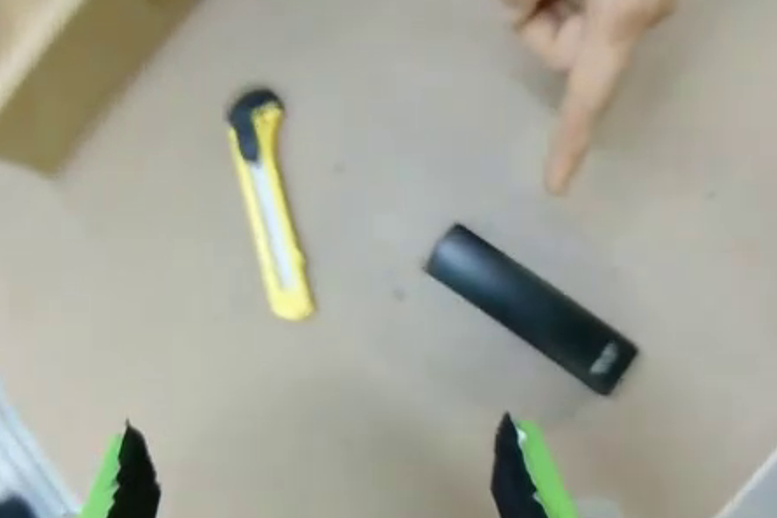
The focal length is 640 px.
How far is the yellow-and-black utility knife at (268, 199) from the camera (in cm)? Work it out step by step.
True span: about 14.1 cm
Opposite edges: (252, 91), (286, 317)
Span in the image = sqrt((286 - 252)^2 + (317 - 91)^2) = 229 px
Depth = focal length * true span / span in the image = 640 * 14.1 / 229 = 39.4 cm
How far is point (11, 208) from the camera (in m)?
0.458
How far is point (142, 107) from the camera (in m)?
0.425
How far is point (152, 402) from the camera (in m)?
0.397
